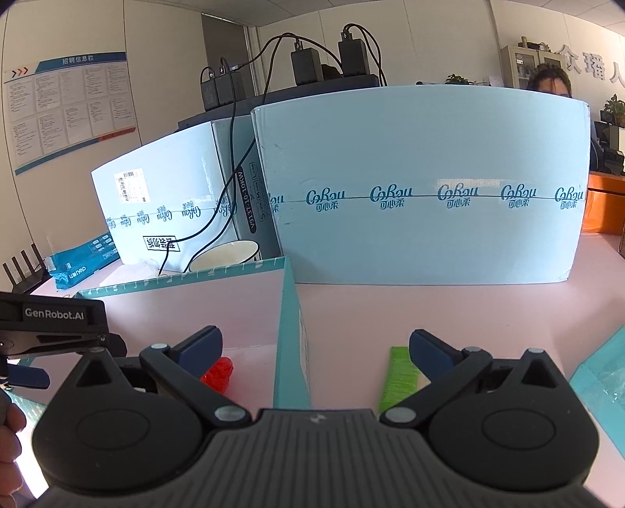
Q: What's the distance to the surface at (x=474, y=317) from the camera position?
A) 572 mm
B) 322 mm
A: B) 322 mm
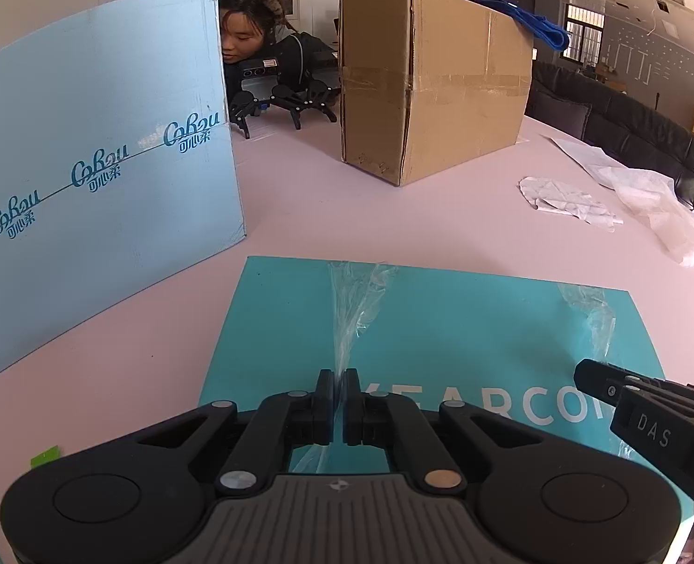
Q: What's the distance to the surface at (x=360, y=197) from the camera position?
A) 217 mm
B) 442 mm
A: B) 442 mm
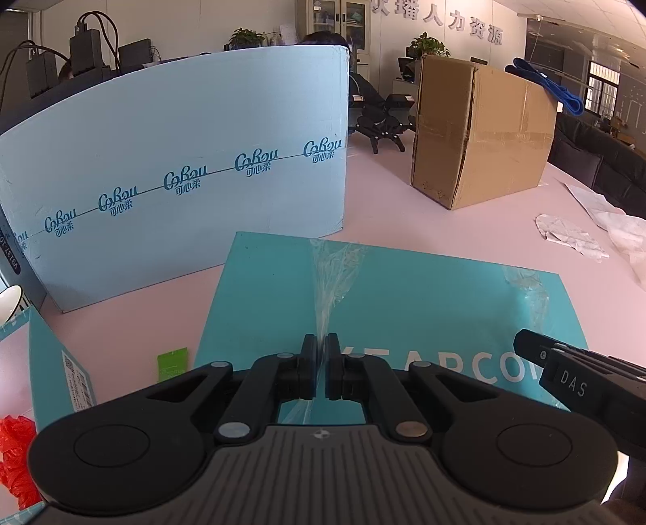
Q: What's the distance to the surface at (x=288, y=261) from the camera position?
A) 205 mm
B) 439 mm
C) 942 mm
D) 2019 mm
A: A) 205 mm
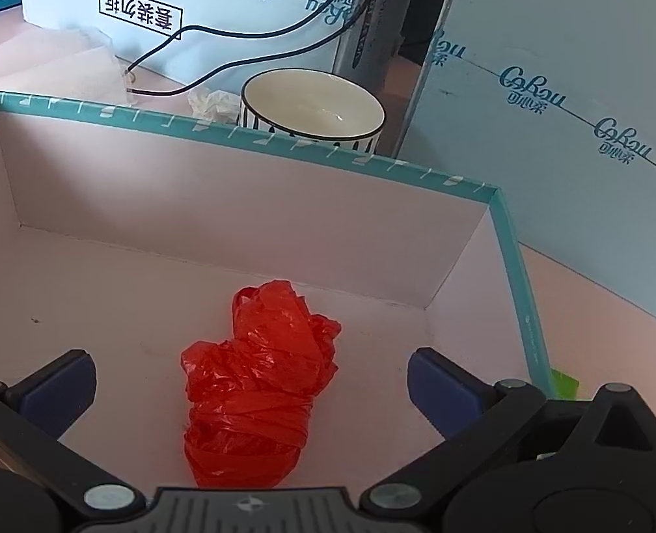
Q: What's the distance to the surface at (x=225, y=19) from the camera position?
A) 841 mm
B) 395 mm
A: B) 395 mm
